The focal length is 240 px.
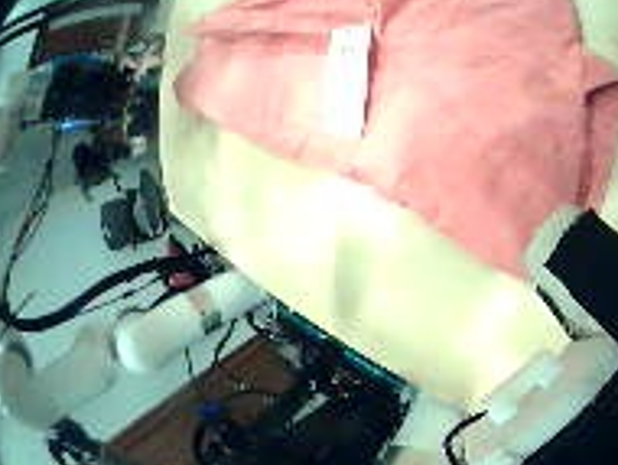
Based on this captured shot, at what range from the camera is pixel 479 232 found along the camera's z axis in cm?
14.1

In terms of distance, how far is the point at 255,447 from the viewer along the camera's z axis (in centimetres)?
29.3

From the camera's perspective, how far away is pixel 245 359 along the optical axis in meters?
1.629

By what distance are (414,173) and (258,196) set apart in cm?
26.3

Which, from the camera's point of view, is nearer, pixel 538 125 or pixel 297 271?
pixel 538 125

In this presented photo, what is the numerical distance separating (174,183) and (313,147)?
1.846 ft

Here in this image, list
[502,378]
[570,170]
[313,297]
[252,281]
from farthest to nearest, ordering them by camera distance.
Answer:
[252,281]
[313,297]
[502,378]
[570,170]

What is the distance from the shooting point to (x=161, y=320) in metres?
0.395

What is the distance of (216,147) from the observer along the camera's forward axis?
0.437 metres

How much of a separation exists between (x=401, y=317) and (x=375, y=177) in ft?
0.549

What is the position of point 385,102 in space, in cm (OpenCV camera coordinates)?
(5.6, -10.6, 17.9)

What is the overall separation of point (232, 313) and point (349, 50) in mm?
474

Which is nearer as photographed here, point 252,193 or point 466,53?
point 466,53

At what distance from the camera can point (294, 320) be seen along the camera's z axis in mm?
521

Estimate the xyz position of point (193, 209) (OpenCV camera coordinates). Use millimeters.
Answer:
(-285, -58, 600)

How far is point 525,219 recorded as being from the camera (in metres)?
0.109

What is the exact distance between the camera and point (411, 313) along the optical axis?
0.817 feet

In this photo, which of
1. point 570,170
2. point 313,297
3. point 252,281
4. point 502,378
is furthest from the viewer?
point 252,281

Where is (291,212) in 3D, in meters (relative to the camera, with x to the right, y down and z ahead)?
(-0.025, -0.026, 0.340)

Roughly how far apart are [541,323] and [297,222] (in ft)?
1.009

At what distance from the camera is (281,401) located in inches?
14.78

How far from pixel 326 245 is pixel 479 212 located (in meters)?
0.198

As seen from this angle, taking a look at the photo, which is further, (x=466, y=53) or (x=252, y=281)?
(x=252, y=281)
